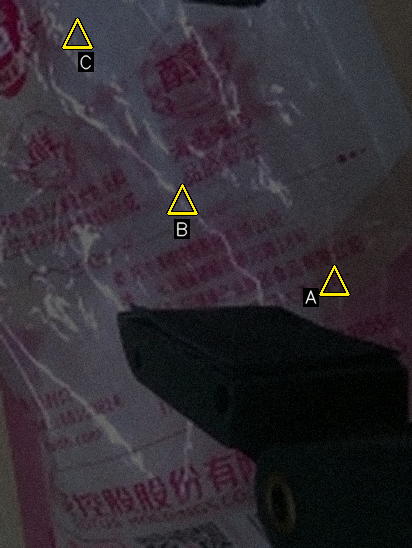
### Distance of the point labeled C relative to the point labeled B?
Roughly 5 centimetres.

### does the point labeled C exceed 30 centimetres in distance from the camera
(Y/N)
N

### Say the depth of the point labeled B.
It's about 13 centimetres away.

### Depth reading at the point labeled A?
Looks like 12 centimetres.

